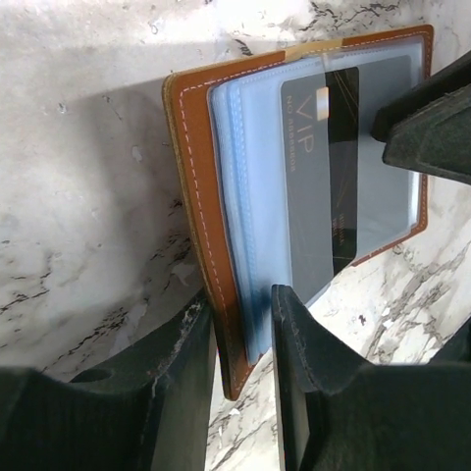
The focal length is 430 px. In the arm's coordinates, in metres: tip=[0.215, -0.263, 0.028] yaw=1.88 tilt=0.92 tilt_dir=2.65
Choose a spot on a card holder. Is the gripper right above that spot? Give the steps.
Card holder: pixel (222, 188)
Going straight down, the gripper lands at: (247, 294)
Error right in the picture: about -0.018 m
Error up in the picture: about 0.040 m
Picture right, in the arm's axes = (cos(yaw), sin(yaw)) = (cos(1.88), sin(1.88)) = (-0.304, 0.953)
Picture up, in the arm's axes = (-sin(yaw), cos(yaw)) = (-0.953, -0.304)
Move = error right * picture right + error up * picture up = -0.018 * (-0.304, 0.953) + 0.040 * (-0.953, -0.304) = (-0.033, -0.029) m
New position = tip + move = (0.215, -0.263) + (-0.033, -0.029) = (0.182, -0.292) m
Length of the move = sqrt((-0.033)^2 + (-0.029)^2) = 0.044 m
Lined up (within 0.02 m)? 0.044 >= 0.02, so no
